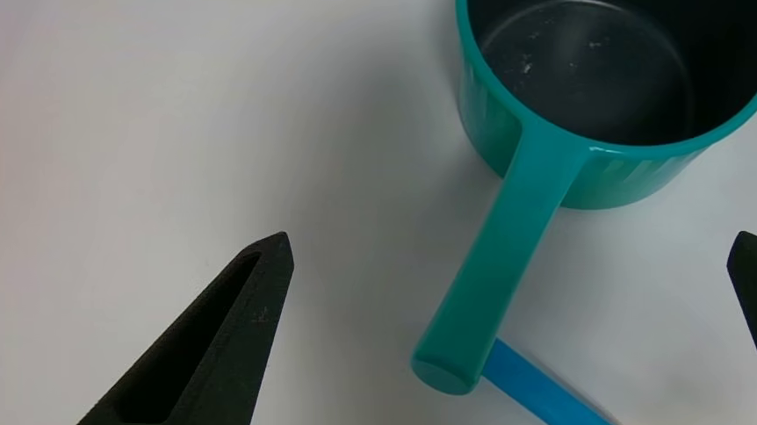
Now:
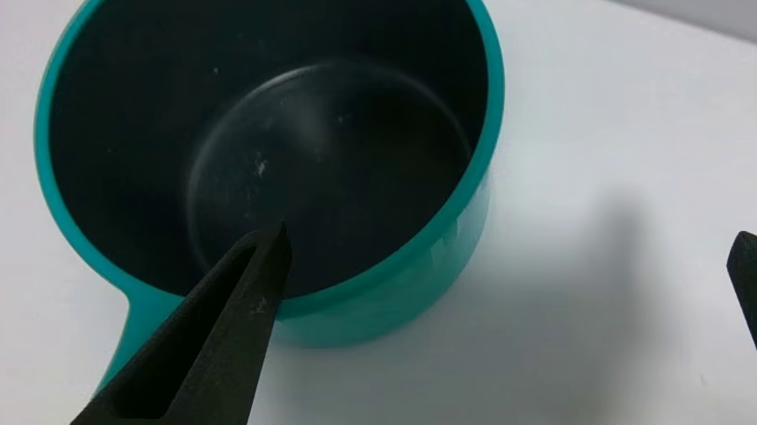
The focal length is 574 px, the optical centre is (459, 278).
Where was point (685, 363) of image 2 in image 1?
out of view
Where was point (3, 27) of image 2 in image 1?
out of view
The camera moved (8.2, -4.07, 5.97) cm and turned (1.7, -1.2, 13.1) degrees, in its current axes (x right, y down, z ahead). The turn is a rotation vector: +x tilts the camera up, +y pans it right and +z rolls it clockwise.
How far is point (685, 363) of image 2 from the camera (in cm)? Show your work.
Same point in image 1: out of view, so can't triangulate
Depth ≈ 19.2 cm
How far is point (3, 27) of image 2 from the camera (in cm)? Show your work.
Same point in image 1: out of view, so can't triangulate
Depth ≈ 24.8 cm
